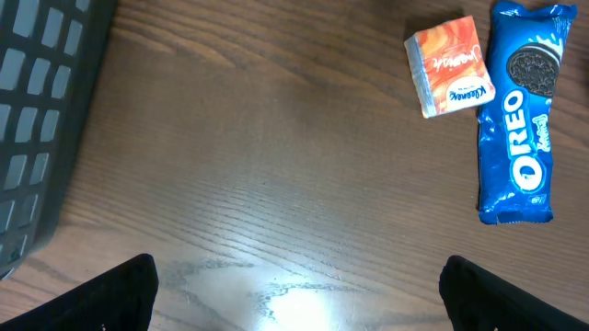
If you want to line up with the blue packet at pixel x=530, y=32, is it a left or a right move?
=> right
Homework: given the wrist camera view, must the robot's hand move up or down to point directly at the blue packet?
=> up
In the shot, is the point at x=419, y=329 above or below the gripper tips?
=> below
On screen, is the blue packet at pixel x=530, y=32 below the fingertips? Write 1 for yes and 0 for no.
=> 0
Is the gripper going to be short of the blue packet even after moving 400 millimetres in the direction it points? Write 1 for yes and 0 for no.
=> 0
